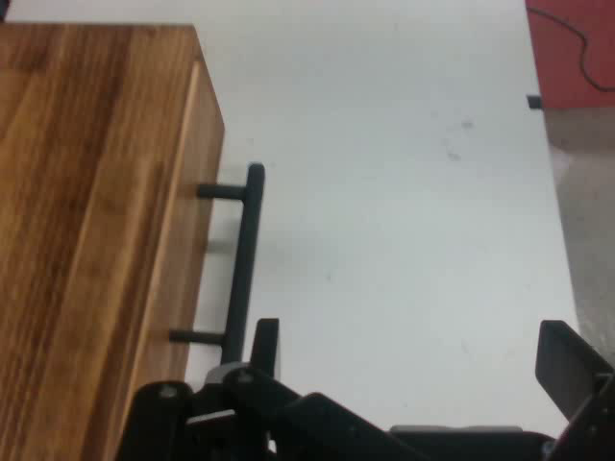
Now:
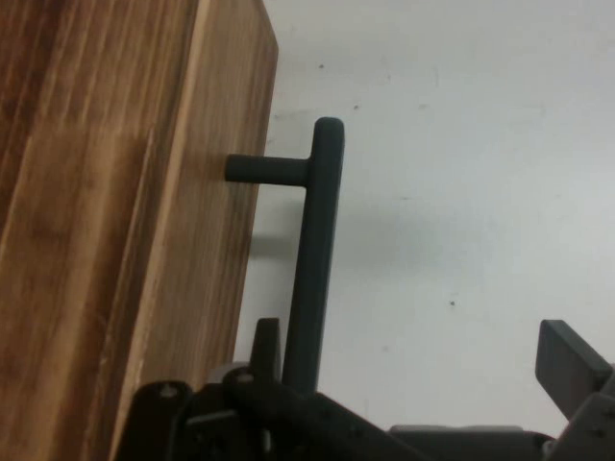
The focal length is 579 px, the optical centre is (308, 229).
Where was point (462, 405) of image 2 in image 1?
[335, 333]
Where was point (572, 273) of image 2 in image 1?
[397, 258]
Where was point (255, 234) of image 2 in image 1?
[209, 239]
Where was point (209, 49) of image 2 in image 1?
[192, 122]
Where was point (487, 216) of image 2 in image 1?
[350, 227]
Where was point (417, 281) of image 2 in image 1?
[309, 265]
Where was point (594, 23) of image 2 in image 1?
[411, 120]
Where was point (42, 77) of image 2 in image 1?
[106, 132]
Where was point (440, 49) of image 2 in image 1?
[323, 132]
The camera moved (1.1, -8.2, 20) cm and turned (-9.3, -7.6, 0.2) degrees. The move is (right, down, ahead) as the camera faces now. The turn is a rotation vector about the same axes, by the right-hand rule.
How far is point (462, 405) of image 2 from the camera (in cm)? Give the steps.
Match in image 1: (335, 333)
Lens distortion: small
Without the rotation = (335, 333) rotated by (9.3, 7.6, -0.2) degrees = (412, 238)
Disparity in y = 238 - 405 = -167 px
Pixels from centre = 238 - 229 = 9 px
Depth = (focal length · move down - pixels from centre · move ahead) / disparity = (579 · (-8.2) - 9 · 20) / (-167) = (-4747.8 - 180) / (-167) = -4927.8 / (-167) = 29.5 cm
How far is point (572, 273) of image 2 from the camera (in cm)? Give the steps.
Match in image 1: (397, 258)
Lens distortion: small
Without the rotation = (397, 258) rotated by (9.3, 7.6, -0.2) degrees = (479, 163)
Disparity in y = 163 - 273 = -110 px
Pixels from centre = 163 - 229 = -66 px
Depth = (focal length · move down - pixels from centre · move ahead) / disparity = (579 · (-8.2) - (-66) · 20) / (-110) = (-4747.8 - (-1320)) / (-110) = -3427.8 / (-110) = 31.2 cm
